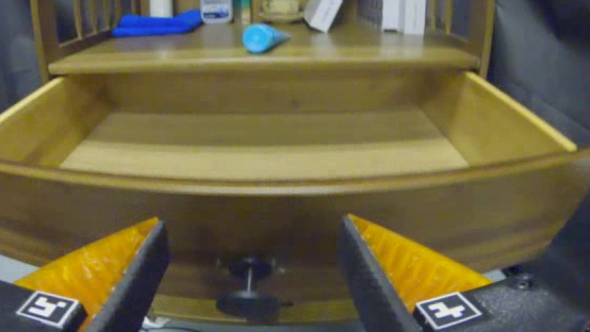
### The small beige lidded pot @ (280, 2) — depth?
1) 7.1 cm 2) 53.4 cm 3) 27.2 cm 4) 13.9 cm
2) 53.4 cm

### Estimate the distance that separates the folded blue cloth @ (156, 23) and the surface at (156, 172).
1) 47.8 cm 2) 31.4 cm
2) 31.4 cm

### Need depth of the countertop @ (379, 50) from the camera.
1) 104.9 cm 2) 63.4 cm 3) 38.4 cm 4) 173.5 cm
3) 38.4 cm

